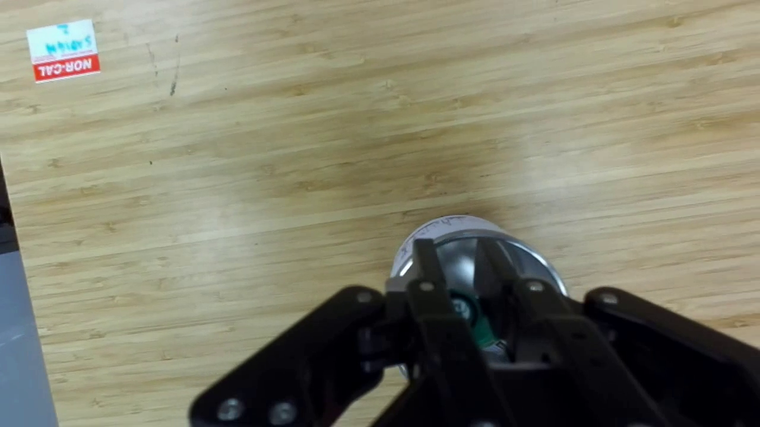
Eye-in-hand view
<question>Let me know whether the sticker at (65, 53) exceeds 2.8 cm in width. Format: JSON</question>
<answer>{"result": true}</answer>
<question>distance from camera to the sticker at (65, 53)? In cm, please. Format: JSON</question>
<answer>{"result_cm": 29.9}</answer>
